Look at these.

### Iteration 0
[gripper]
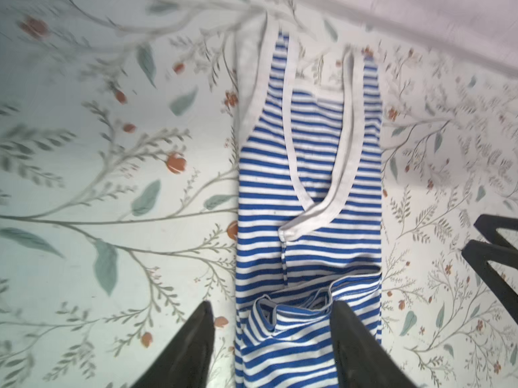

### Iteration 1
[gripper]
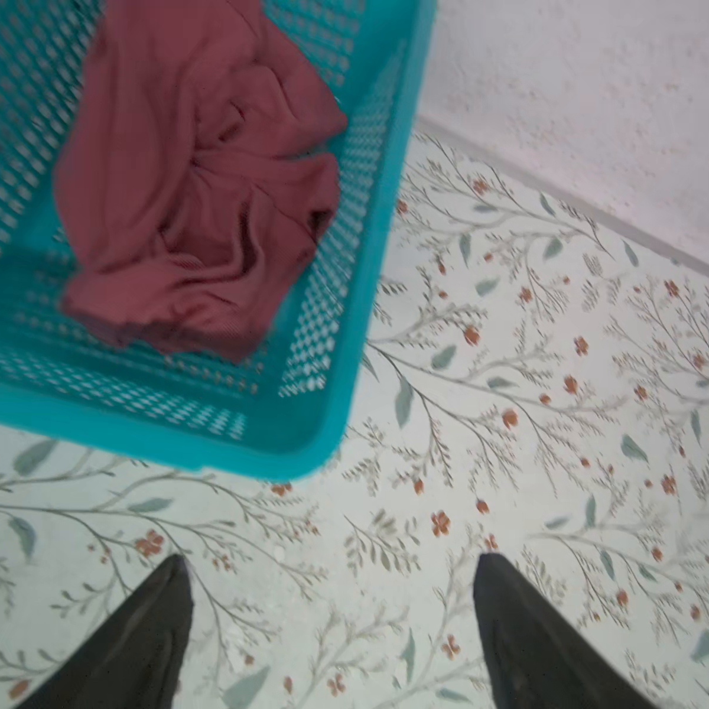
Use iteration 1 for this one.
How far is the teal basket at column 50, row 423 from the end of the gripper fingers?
14.9 cm.
